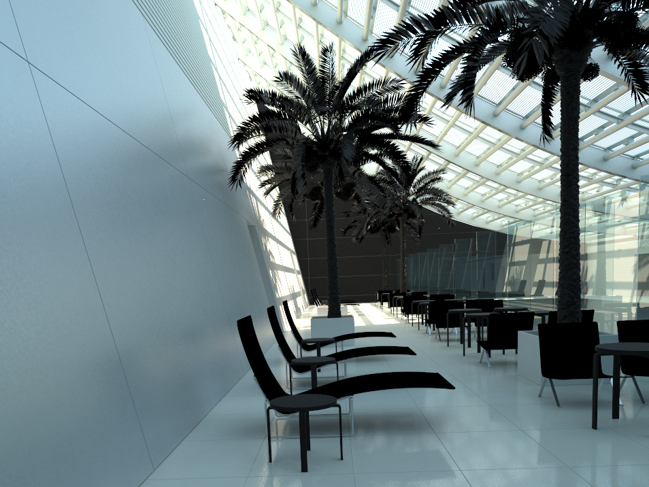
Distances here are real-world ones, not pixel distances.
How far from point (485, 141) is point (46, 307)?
843 inches

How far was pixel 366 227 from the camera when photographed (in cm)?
2841

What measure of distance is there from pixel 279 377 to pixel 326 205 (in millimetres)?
5793

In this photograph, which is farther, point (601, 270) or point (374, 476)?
point (601, 270)

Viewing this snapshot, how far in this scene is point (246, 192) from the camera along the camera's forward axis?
59.8 feet

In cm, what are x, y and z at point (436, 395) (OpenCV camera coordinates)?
(141, 189, 727)

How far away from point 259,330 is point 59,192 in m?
8.52

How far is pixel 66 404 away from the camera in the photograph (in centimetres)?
356

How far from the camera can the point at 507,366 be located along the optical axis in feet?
30.8

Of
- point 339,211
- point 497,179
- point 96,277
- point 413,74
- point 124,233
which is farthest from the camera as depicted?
point 339,211

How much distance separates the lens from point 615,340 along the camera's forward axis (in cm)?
767

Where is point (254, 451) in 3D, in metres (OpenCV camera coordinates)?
(-0.63, 1.83, 5.05)

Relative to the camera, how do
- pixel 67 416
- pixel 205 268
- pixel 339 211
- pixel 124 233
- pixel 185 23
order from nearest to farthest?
pixel 67 416 → pixel 124 233 → pixel 205 268 → pixel 185 23 → pixel 339 211

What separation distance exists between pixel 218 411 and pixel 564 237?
5191 millimetres

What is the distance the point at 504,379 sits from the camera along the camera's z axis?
8.27 metres

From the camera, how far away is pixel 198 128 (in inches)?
488

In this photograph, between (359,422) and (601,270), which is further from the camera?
(601,270)

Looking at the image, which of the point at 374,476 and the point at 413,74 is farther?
the point at 413,74

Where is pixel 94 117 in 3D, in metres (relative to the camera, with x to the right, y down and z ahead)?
(-2.19, -1.18, 5.97)

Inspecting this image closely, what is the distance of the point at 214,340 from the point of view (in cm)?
816

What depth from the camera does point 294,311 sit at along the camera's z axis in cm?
2384

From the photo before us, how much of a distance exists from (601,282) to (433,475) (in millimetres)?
6865

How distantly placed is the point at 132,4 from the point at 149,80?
1.28 meters
